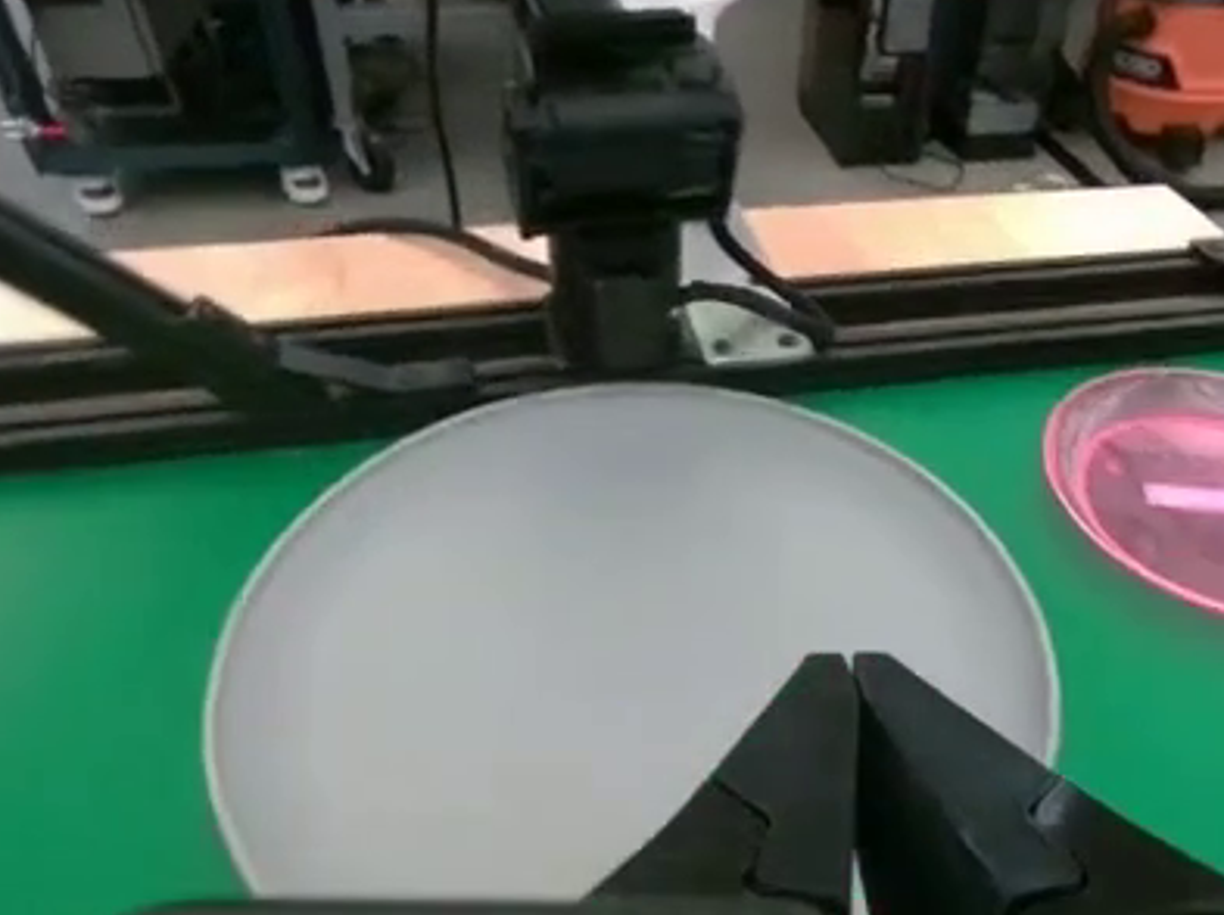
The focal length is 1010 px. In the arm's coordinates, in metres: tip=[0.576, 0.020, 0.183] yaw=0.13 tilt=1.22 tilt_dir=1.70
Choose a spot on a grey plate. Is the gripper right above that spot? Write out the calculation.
Grey plate: pixel (618, 624)
Spot straight below the gripper: below the image
Error right in the image ≈ -0.052 m
Error up in the image ≈ 0.167 m
Image right, in the arm's axes = (cos(yaw), sin(yaw)) = (cos(0.13), sin(0.13)) = (0.992, 0.130)
Image up, in the arm's axes = (-sin(yaw), cos(yaw)) = (-0.130, 0.992)
Move = error right · image right + error up · image up = -0.052 · (0.992, 0.130) + 0.167 · (-0.130, 0.992) = (-0.073, 0.159) m
New position = tip + move = (0.576, 0.020) + (-0.073, 0.159) = (0.503, 0.179) m
Length of the move = √((-0.073)² + 0.159²) = 0.175 m
Lined up (within 0.02 m)? 0.175 ≥ 0.02, so no
